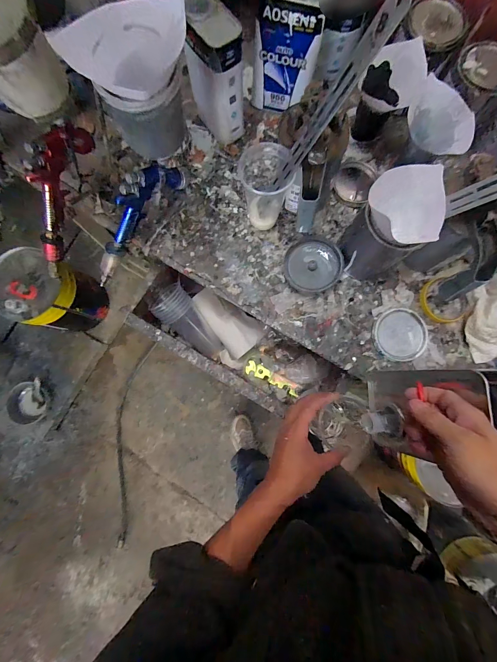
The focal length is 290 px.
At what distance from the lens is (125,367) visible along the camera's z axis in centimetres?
139.2

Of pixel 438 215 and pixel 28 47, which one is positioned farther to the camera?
pixel 438 215

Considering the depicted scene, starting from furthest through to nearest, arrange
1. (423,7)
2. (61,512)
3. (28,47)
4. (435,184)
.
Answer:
(61,512) → (423,7) → (435,184) → (28,47)

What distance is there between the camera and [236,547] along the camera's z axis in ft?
1.05

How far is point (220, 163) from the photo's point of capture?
1.887 feet

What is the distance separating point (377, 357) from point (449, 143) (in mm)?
393

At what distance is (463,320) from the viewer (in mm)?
532

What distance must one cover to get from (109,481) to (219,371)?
1078 millimetres

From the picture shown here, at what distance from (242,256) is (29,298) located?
2.784ft

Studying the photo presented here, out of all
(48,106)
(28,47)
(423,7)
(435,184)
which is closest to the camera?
(28,47)

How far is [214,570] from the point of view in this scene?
0.996ft

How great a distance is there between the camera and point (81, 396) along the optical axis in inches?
52.30

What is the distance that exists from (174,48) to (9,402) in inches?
56.26

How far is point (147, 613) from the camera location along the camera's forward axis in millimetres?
272

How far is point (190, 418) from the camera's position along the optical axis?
51.47 inches

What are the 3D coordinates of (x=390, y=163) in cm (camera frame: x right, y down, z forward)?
(28.0, -33.0, 56.9)

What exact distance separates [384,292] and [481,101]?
356mm

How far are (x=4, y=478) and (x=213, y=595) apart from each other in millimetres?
1474

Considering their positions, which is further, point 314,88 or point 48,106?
point 314,88

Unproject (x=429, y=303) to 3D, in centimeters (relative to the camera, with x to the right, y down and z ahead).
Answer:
(34.0, -5.1, 54.2)

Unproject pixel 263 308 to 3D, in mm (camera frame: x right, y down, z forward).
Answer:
(28, -42, 535)

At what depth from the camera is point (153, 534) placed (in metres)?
1.23
